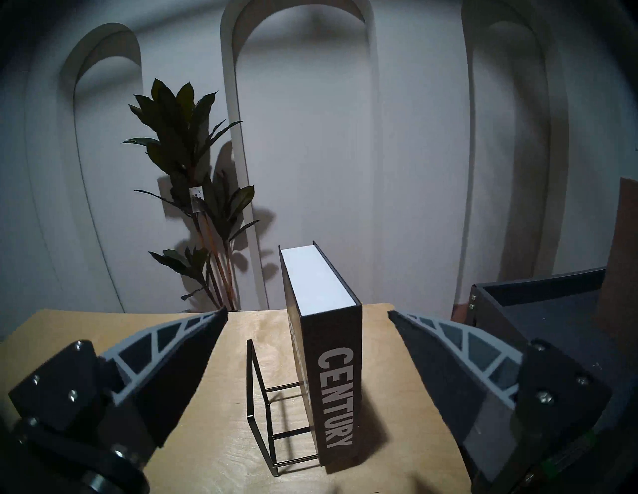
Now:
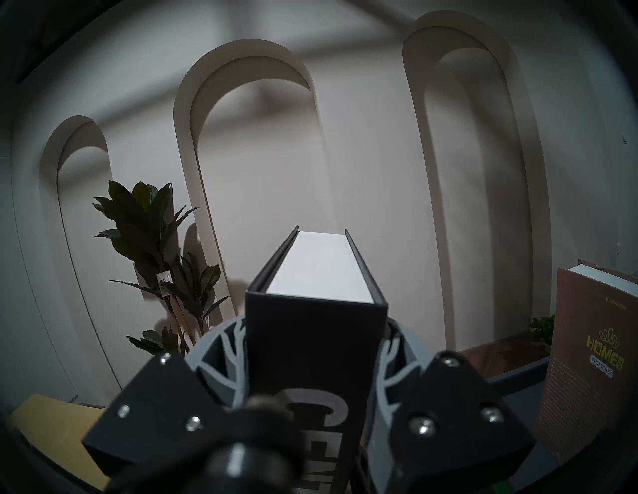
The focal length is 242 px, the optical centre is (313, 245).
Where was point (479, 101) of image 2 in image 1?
[520, 73]
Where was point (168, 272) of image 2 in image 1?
[200, 188]
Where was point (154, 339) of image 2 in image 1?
[177, 257]
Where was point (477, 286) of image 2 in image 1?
[489, 245]
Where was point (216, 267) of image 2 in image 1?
[250, 189]
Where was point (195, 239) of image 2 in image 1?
[229, 158]
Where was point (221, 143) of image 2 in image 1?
[264, 62]
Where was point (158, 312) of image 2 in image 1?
[180, 233]
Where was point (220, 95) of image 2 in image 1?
[269, 14]
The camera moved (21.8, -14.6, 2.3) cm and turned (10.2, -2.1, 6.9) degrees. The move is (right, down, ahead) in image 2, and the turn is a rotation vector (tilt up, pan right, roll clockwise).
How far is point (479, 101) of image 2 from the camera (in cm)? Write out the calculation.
In image 1: (520, 73)
Lens distortion: too large to triangulate
Depth ≈ 133.8 cm
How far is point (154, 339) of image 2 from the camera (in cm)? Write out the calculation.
In image 1: (177, 257)
Lens distortion: too large to triangulate
Depth ≈ 130.6 cm
